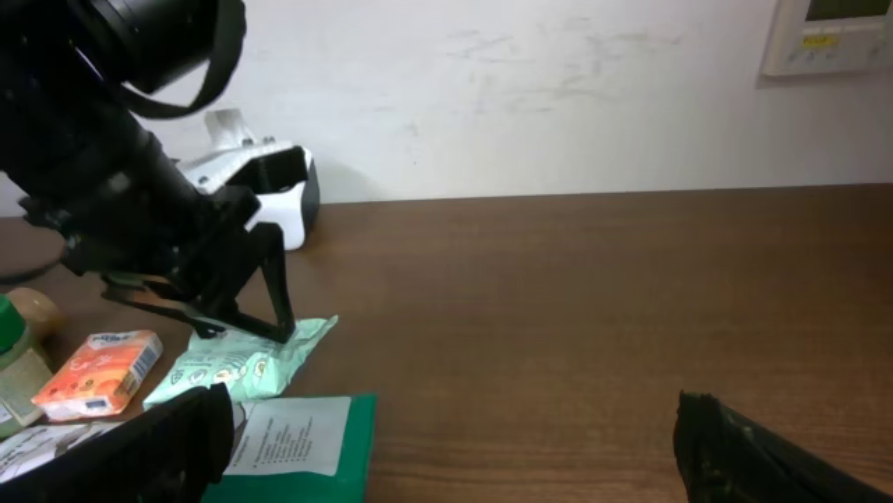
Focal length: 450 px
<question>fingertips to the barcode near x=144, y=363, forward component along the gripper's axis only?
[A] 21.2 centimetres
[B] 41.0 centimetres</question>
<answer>A</answer>
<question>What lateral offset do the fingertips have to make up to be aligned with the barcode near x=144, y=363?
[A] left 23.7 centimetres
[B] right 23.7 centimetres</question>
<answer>A</answer>
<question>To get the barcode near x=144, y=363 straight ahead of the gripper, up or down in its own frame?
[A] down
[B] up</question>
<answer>A</answer>
